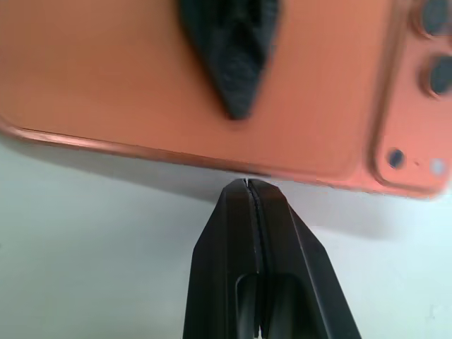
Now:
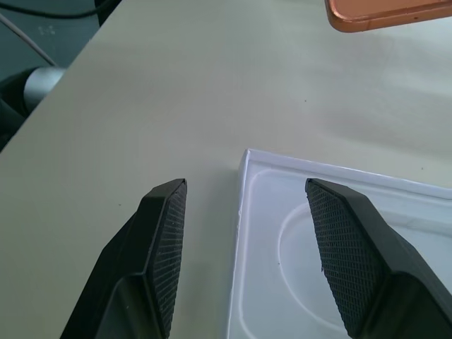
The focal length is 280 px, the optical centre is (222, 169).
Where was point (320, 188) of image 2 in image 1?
on the gripper
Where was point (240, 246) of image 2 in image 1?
out of view
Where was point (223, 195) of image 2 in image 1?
out of view
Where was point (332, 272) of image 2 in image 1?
on the gripper
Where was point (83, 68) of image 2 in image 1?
out of view
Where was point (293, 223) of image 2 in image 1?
out of view
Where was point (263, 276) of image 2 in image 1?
out of view
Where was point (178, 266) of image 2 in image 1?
on the gripper
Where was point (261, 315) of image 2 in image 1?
out of view
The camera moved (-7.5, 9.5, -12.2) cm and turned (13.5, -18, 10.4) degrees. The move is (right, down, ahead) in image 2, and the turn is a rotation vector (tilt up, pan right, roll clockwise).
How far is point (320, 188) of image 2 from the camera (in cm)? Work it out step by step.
Same point in image 1: it moves with the camera, so can't triangulate
Estimated depth ≈ 9.0 cm
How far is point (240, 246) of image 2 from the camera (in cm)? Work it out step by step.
Same point in image 1: out of view, so can't triangulate
Estimated depth ≈ 12.9 cm
